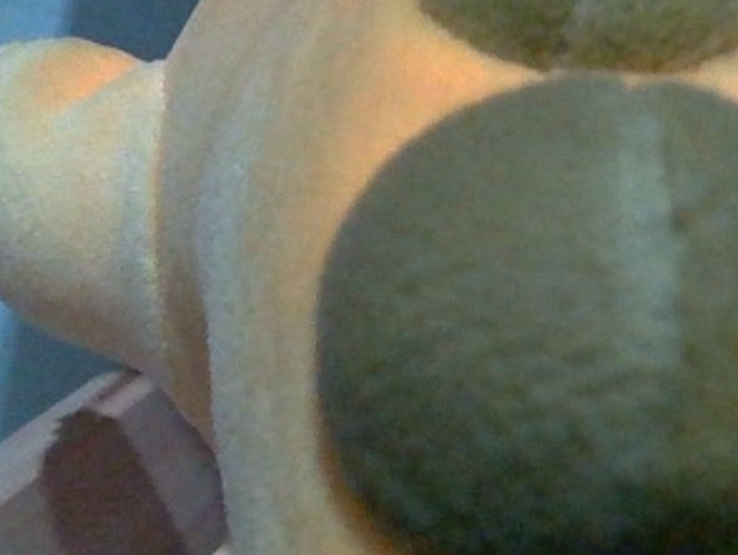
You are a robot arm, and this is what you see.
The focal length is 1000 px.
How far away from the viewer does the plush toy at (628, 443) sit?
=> Approx. 46 mm.
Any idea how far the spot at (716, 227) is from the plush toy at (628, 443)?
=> Approx. 12 mm.
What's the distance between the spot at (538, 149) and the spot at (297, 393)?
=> Approx. 19 mm.
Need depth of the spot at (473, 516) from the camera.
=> Approx. 49 mm.
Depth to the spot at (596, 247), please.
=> Approx. 48 mm.
